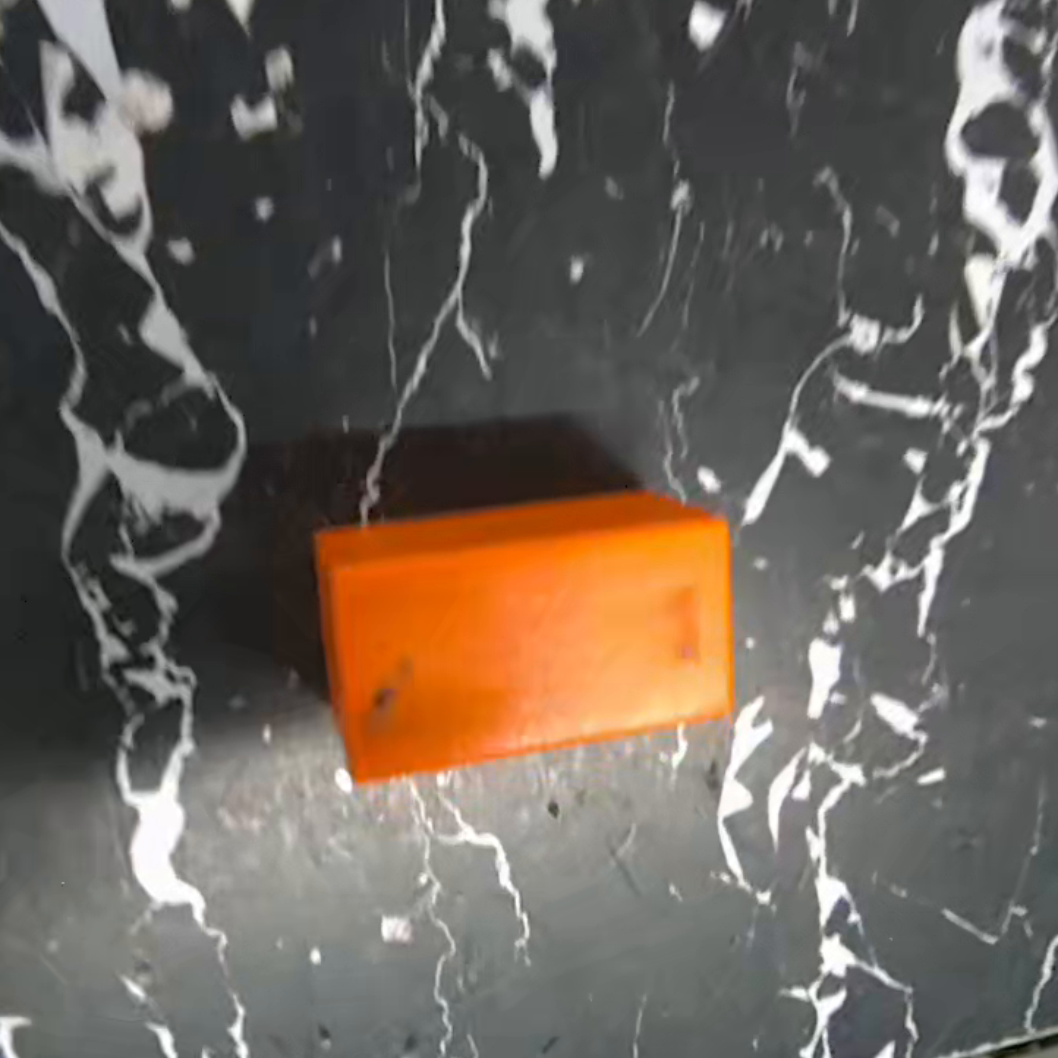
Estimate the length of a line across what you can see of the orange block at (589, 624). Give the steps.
Actual size ~ 5.8 cm
Edge pixels: (328, 658), (730, 606)
Size in pixels = sqrt((730 - 328)**2 + (658 - 606)**2) = 405 px
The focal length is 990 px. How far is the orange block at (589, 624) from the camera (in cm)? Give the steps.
Distance from the camera = focal length * actual size / size in pixels = 990 * 5.8 / 405 = 14.2 cm
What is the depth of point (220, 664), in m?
0.156
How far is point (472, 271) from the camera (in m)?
0.157
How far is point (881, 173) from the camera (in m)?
0.173
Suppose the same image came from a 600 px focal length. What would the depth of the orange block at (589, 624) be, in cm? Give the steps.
Distance from the camera = focal length * actual size / size in pixels = 600 * 5.8 / 405 = 8.6 cm
